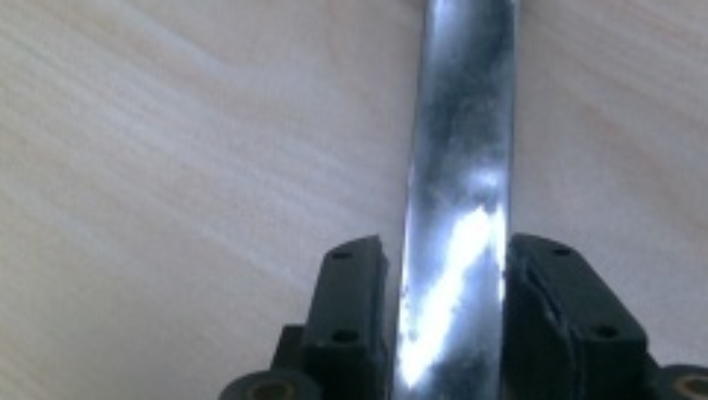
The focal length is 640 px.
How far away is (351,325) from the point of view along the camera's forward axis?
0.240 ft

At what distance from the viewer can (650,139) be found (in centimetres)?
11.8

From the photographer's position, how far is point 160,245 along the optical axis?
0.120 metres

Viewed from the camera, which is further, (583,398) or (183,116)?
(183,116)

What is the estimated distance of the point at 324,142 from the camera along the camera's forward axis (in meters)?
0.124

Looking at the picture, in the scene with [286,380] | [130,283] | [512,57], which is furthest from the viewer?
[130,283]

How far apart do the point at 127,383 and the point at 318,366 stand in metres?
0.058

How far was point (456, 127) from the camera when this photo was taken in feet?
0.296

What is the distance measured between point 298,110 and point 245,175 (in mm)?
16

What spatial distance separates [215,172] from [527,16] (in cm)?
6.9

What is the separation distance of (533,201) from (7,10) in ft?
0.376

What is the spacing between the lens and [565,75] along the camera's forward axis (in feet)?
0.406

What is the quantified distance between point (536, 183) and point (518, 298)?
0.037m

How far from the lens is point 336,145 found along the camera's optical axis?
0.124 m

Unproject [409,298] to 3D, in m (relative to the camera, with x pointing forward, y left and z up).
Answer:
(0.083, -0.007, -0.013)

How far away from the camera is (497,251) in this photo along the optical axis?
8.4 cm

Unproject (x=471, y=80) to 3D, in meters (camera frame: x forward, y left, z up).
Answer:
(0.093, -0.017, 0.017)

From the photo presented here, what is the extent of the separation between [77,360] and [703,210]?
0.382 feet

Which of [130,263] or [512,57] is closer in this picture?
[512,57]

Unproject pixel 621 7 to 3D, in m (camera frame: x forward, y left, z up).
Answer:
(0.127, -0.053, 0.038)

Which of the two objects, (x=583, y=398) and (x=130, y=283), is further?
(x=130, y=283)

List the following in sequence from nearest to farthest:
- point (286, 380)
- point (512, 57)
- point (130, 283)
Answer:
point (286, 380), point (512, 57), point (130, 283)

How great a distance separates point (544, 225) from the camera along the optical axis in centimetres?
11.5
